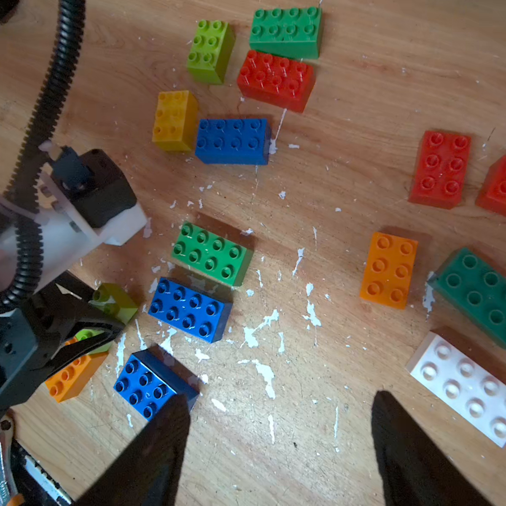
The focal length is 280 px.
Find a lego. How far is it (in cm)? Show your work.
Position in the image: (211, 254)
Opposite edges: (177, 240), (246, 271)
Size in pixels = sqrt((246 - 177)**2 + (271 - 240)**2) = 76 px
Actual size ~ 6.7 cm
Distance = focal length * actual size / size in pixels = 280 * 6.7 / 76 = 24.7 cm
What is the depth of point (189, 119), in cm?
27.3
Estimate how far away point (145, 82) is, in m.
0.311
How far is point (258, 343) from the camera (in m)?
0.239
